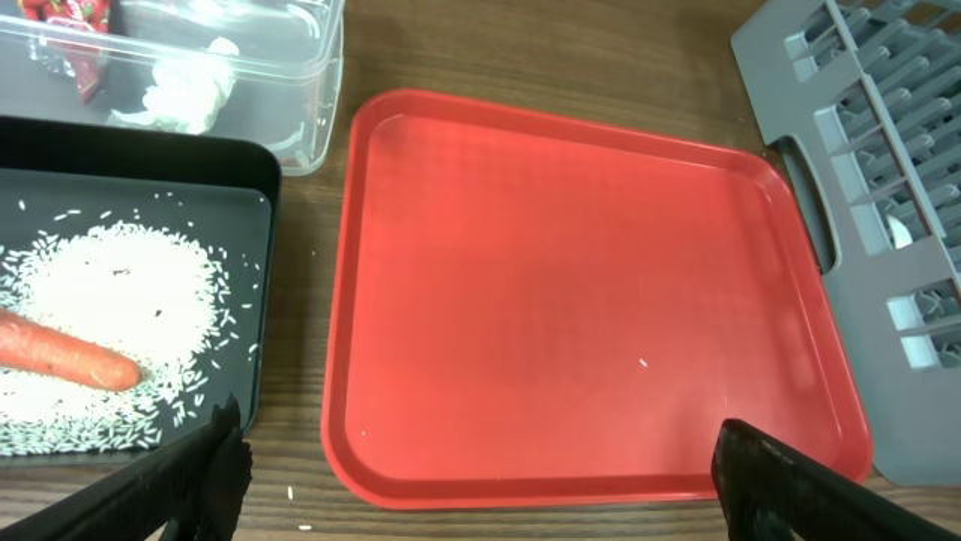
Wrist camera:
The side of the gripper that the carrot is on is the left.
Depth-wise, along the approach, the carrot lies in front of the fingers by 13.1 cm.
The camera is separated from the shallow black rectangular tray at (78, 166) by 29.7 cm.
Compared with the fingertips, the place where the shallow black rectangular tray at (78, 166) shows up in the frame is higher.
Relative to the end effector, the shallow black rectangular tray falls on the left.
